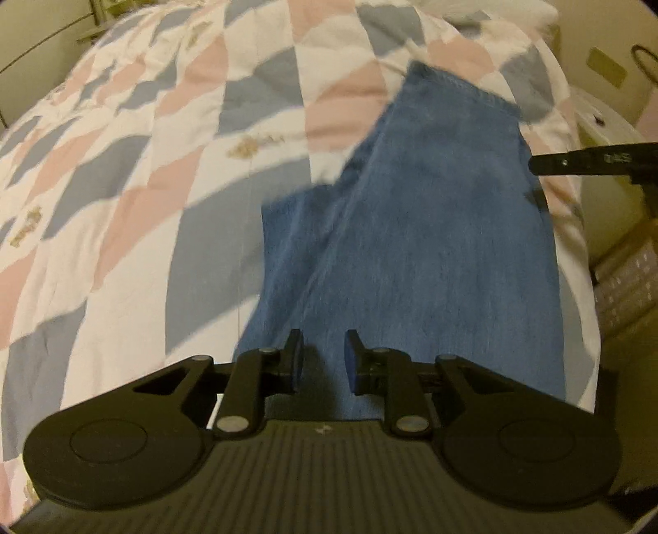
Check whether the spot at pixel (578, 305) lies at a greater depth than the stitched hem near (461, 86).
No.
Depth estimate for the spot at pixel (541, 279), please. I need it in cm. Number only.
20.8
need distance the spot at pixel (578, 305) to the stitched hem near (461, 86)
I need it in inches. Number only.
11.2
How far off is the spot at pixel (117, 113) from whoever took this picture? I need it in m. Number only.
0.401
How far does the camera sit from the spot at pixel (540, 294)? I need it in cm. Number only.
20.1
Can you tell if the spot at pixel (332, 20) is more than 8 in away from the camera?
Yes.
